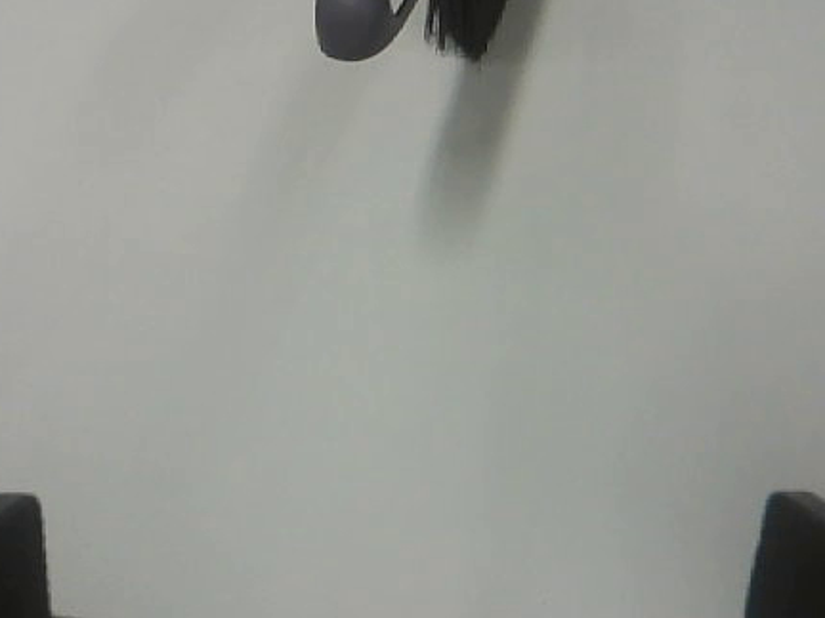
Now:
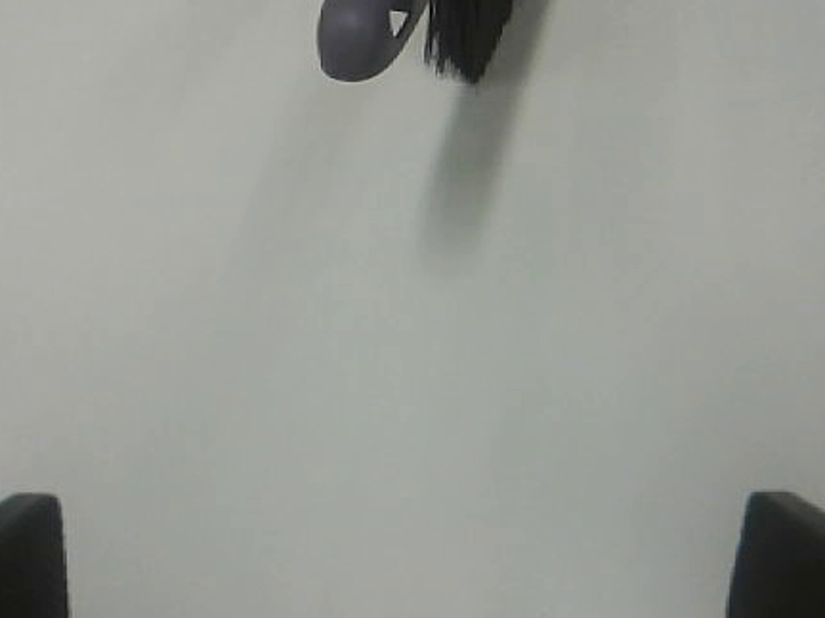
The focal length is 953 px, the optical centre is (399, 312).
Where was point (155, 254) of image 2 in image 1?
[152, 237]
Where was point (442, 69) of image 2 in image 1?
[442, 47]
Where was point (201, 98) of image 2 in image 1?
[198, 76]
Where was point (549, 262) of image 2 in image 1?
[549, 246]
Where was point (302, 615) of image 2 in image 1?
[299, 602]
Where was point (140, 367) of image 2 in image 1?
[137, 352]
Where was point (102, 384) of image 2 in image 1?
[98, 369]
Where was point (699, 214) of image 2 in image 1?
[702, 197]
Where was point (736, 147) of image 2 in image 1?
[740, 128]
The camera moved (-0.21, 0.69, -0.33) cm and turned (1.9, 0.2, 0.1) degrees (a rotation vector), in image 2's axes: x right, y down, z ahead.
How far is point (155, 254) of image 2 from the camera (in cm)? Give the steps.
Match in image 1: (152, 237)
Lens distortion: small
Corrected for the turn = (152, 237) rotated by (-1.9, -0.2, -0.1) degrees = (149, 269)
Shift in y = 269 - 254 = 15 px
Pixels from centre = 269 - 312 = -43 px
Depth = (focal length * move down - pixels from centre * move ahead) / shift = (953 * 0.69 - (-43) * (-0.33)) / 15 = (657.57 - 14.19) / 15 = 643.38 / 15 = 42.9 cm
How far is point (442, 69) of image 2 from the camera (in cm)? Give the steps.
Match in image 1: (442, 47)
Lens distortion: small
Corrected for the turn = (442, 47) rotated by (-1.9, -0.2, -0.1) degrees = (438, 81)
Shift in y = 81 - 69 = 12 px
Pixels from centre = 81 - 312 = -231 px
Depth = (focal length * move down - pixels from centre * move ahead) / shift = (953 * 0.69 - (-231) * (-0.33)) / 12 = (657.57 - 76.23) / 12 = 581.34 / 12 = 48.4 cm
